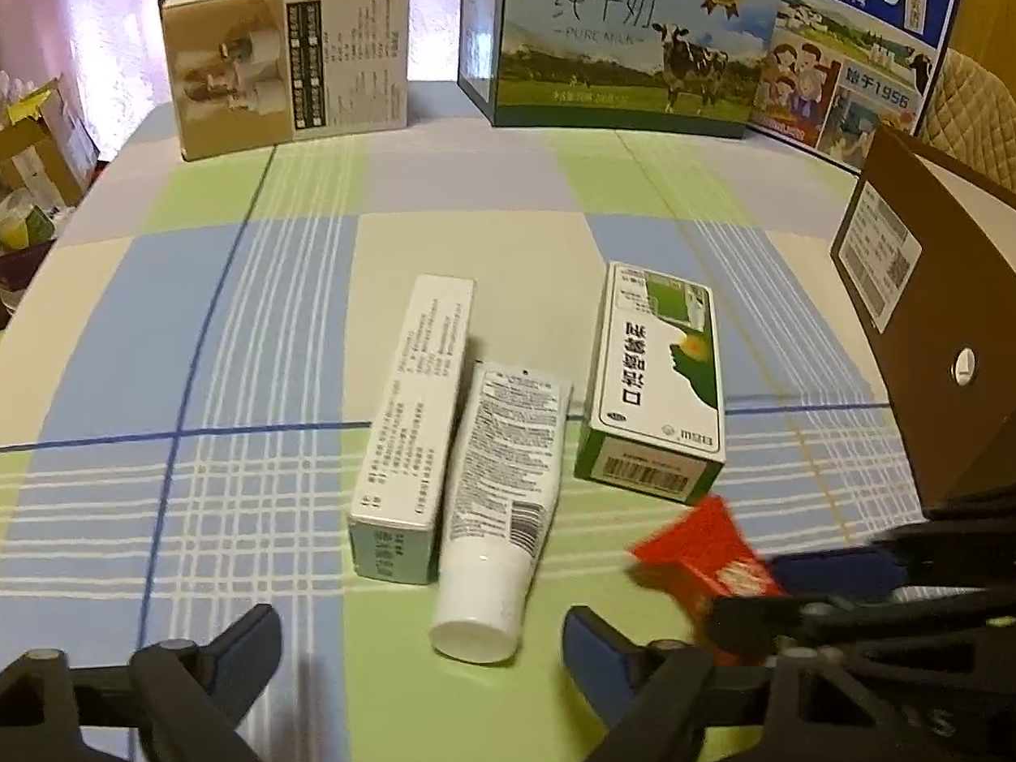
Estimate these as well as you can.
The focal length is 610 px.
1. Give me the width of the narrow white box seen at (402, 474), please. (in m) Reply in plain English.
In reality, the narrow white box seen at (402, 474) is 0.026 metres wide.
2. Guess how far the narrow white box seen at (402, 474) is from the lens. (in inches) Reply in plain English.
In this image, the depth of the narrow white box seen at (402, 474) is roughly 7.6 inches.
